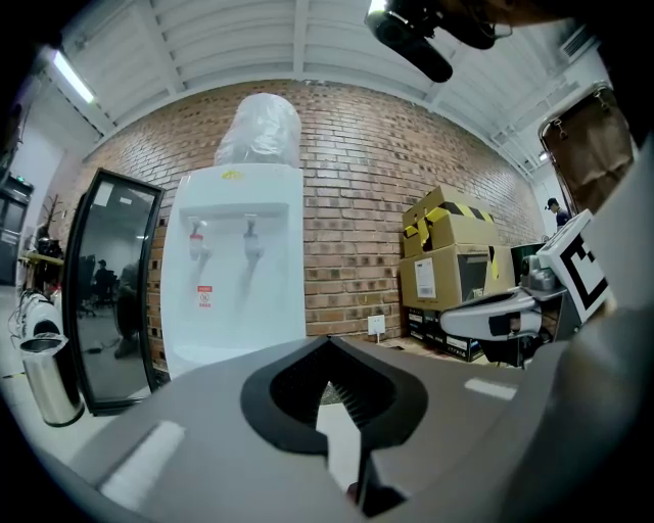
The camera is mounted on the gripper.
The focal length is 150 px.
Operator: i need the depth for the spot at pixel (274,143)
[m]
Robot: 0.371 m
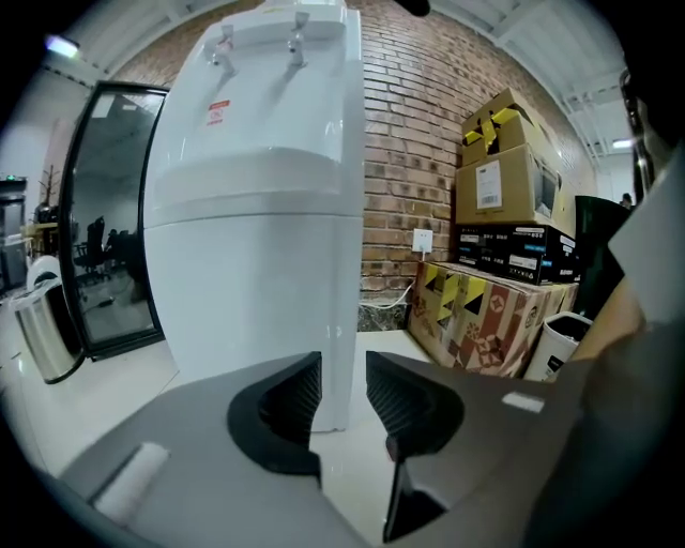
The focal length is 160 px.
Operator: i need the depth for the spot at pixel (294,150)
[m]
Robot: 0.161 m
